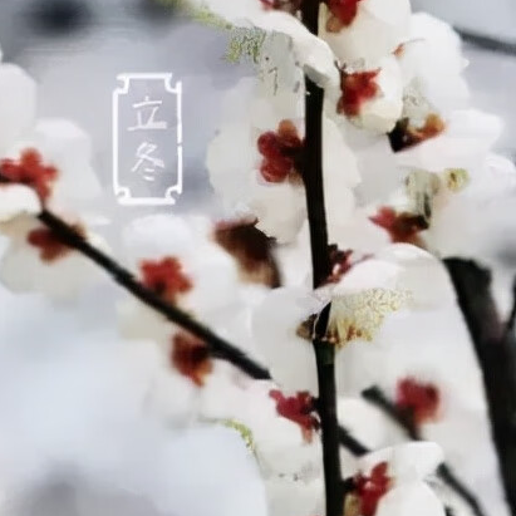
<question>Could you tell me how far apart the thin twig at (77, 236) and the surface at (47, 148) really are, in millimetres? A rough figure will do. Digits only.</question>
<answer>16</answer>
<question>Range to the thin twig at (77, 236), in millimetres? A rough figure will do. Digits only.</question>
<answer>252</answer>
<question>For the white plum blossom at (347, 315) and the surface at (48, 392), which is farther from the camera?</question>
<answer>surface at (48, 392)</answer>
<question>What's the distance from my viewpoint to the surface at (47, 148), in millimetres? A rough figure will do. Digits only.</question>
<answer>253</answer>
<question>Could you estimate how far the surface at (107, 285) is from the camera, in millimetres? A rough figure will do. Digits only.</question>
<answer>253</answer>
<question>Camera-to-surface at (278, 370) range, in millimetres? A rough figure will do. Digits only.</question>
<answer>232</answer>
